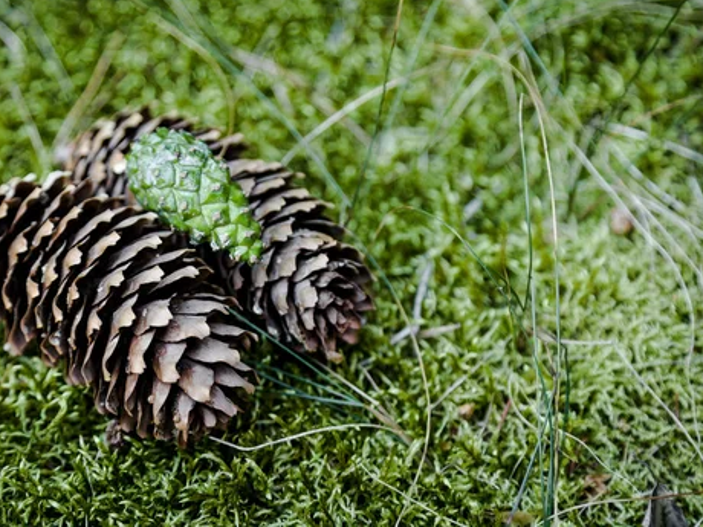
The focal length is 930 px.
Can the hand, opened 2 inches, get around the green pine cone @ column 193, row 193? yes
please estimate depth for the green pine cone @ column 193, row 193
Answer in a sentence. The camera sees the green pine cone @ column 193, row 193 at a depth of 10.3 inches.
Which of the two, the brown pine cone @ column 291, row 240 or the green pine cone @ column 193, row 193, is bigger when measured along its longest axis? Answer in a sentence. If the brown pine cone @ column 291, row 240 and the green pine cone @ column 193, row 193 were placed side by side, the bigger would be the brown pine cone.
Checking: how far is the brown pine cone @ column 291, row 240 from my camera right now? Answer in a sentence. In this image, the depth of the brown pine cone @ column 291, row 240 is roughly 10.6 inches.
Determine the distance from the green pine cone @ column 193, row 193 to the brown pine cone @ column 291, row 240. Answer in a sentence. A straight line from the green pine cone @ column 193, row 193 to the brown pine cone @ column 291, row 240 would be 1.2 inches long.
